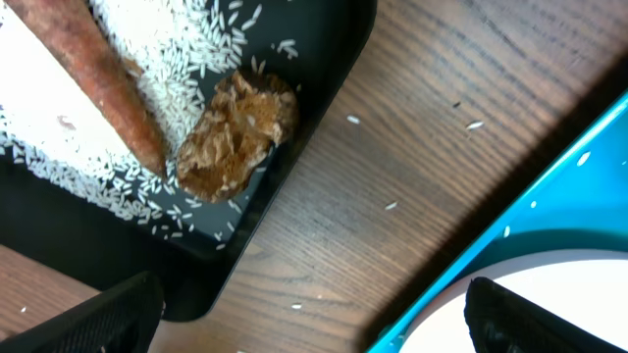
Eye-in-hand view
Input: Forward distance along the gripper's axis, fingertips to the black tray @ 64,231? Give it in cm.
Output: 6.8 centimetres
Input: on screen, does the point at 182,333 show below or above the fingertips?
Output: Below
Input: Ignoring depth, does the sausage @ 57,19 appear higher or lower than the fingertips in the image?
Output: Higher
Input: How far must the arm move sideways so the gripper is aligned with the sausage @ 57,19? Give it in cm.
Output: Left: 10.1 centimetres
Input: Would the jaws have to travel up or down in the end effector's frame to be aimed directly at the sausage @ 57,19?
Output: Up
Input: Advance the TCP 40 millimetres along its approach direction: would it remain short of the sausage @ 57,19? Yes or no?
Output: Yes
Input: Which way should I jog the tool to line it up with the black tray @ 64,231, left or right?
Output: Left
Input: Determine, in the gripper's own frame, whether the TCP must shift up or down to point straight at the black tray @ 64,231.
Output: Down
